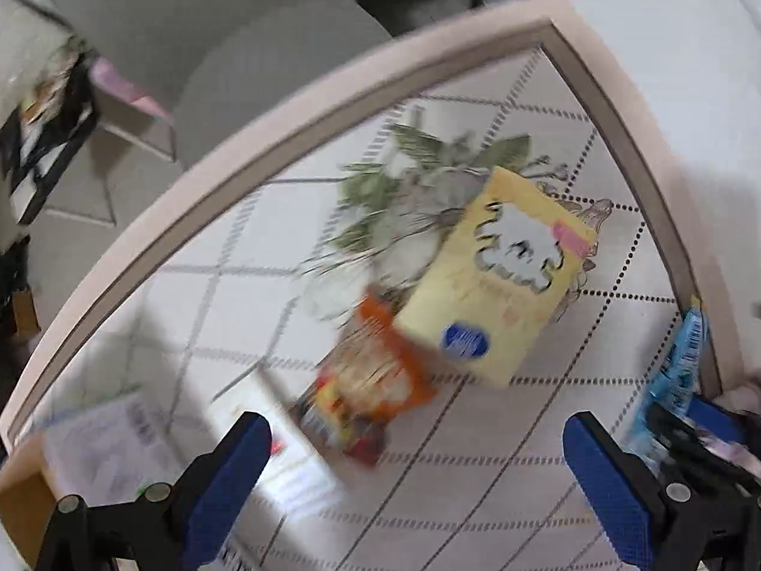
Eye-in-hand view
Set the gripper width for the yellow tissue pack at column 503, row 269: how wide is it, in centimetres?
approximately 5.8 cm

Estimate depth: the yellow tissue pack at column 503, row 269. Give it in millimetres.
approximately 158 mm

